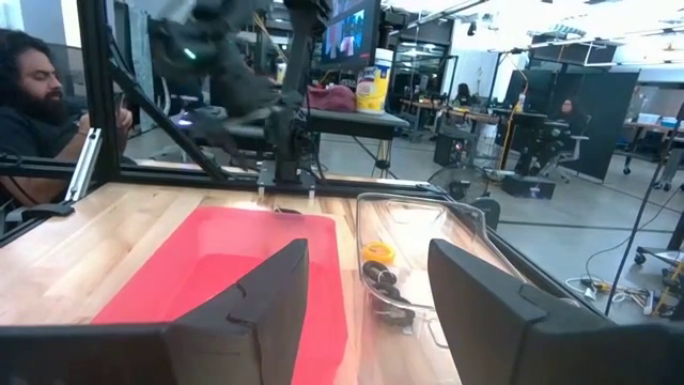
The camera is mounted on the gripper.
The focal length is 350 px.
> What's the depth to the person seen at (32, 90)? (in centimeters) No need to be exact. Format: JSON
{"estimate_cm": 118}
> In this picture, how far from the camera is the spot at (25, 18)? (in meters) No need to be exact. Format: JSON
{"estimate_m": 3.22}
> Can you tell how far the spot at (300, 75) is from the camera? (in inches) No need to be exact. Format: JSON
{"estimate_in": 28}
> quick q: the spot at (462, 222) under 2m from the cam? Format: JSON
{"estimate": true}
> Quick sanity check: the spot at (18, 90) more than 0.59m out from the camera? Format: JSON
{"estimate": true}
